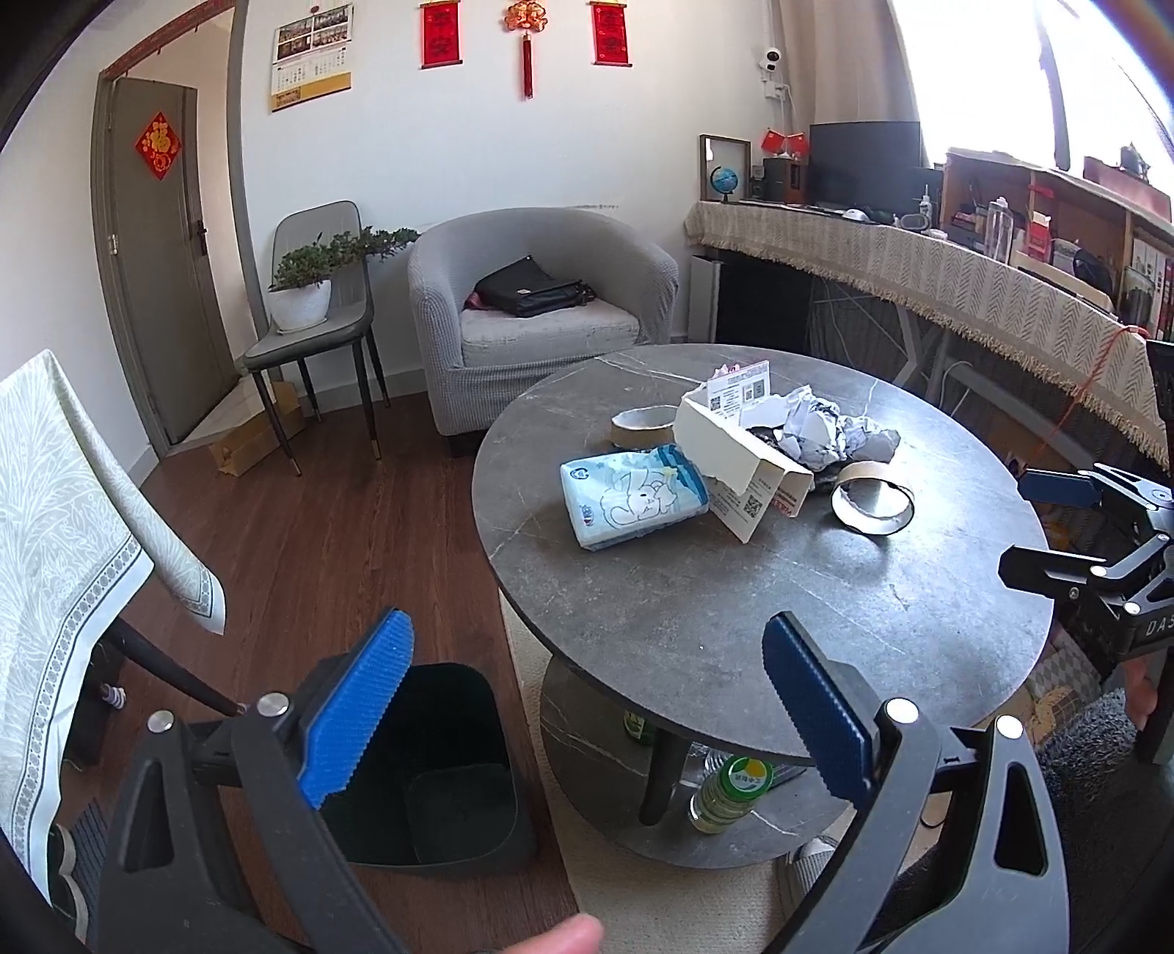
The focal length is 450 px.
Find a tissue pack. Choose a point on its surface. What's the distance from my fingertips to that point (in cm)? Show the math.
Where the fingertips would meet: pixel (582, 604), depth: about 13.1 cm
Tissue pack: pixel (634, 500), depth: about 23.9 cm
Forward = object depth - fingertip depth = 23.9 - 13.1 = 10.8 cm
Right of the fingertips: about 2.7 cm
Down from the fingertips: about -2.8 cm
Distance = sqrt(forward^2 + right^2 + down^2) = sqrt(10.8^2 + 2.7^2 + (-2.8)^2) = 11.5 cm
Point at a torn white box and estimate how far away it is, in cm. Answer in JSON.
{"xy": [742, 461], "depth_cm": 22.8}
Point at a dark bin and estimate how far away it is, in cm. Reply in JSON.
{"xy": [439, 770], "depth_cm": 57.0}
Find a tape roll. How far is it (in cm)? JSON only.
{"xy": [872, 505], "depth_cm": 26.5}
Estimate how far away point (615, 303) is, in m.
1.264
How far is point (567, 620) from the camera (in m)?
0.208
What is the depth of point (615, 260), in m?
1.203
